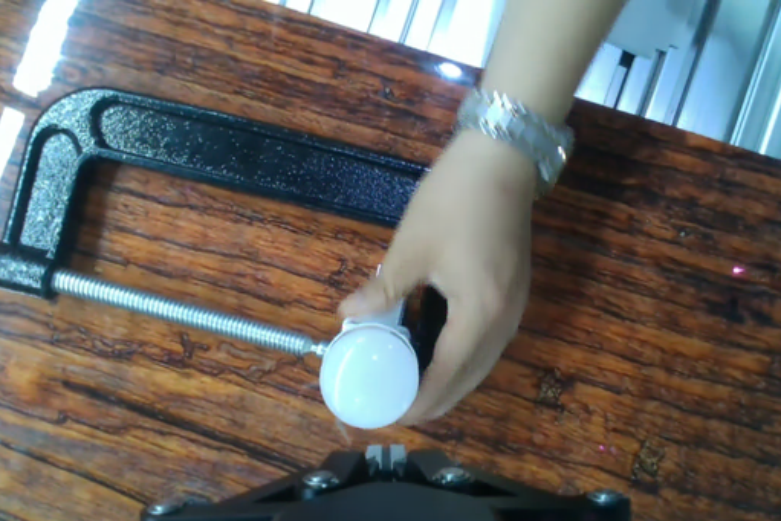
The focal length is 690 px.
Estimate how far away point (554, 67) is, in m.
0.326
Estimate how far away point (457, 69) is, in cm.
44.3
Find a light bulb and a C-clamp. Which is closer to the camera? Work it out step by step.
Light bulb: at (370, 375), depth ≈ 33.2 cm
C-clamp: at (213, 145), depth ≈ 42.6 cm
Depths: 33.2 < 42.6
Closer to the camera: light bulb
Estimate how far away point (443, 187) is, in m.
0.333
